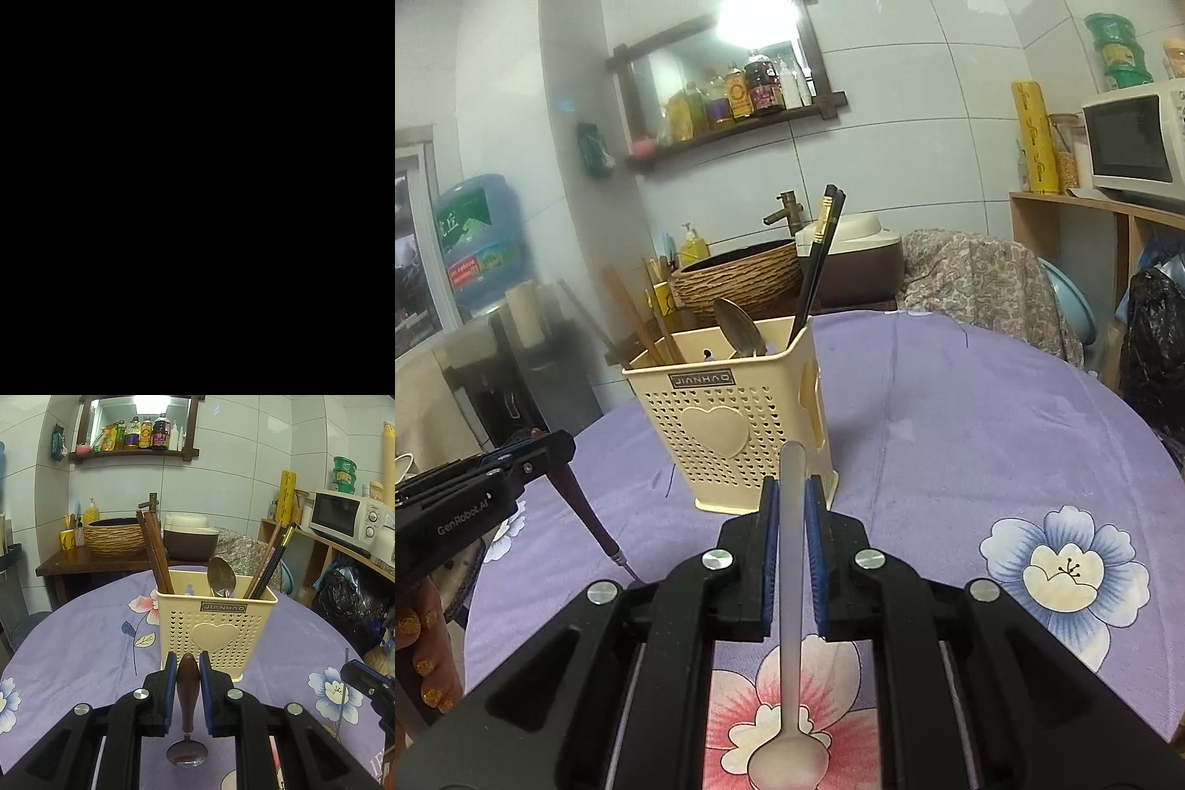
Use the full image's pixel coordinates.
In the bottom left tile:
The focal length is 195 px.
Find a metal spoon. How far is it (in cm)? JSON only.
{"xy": [221, 581], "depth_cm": 26.0}
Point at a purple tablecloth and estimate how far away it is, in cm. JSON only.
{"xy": [77, 648], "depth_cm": 31.4}
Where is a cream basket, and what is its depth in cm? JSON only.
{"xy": [215, 639], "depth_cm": 23.8}
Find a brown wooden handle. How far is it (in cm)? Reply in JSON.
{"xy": [187, 691], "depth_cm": 11.4}
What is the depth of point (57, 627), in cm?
35.5
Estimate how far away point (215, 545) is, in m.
0.795
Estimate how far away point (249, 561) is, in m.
0.831
